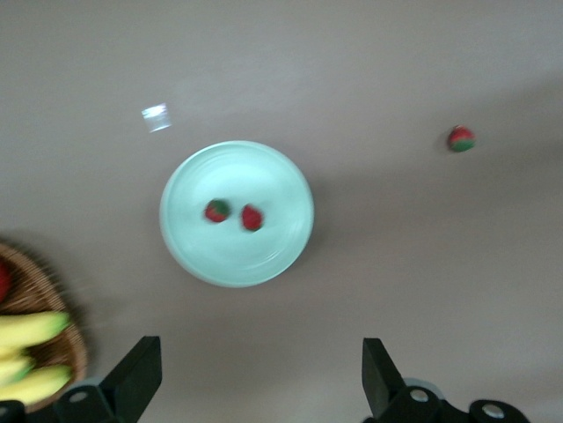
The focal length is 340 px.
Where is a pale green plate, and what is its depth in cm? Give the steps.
Pixel: (272, 176)
Endpoints: (159, 214), (313, 214)
Size in pixels = 313 - 159 = 154 px
Physical size ~ 20.3 cm
Distance from the camera = focal length * physical size / size in pixels = 340 * 20.3 / 154 = 44.8 cm
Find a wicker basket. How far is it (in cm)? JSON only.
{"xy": [40, 278], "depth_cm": 43.6}
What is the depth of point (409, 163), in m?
0.48
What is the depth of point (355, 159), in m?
0.47
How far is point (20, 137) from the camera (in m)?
0.43
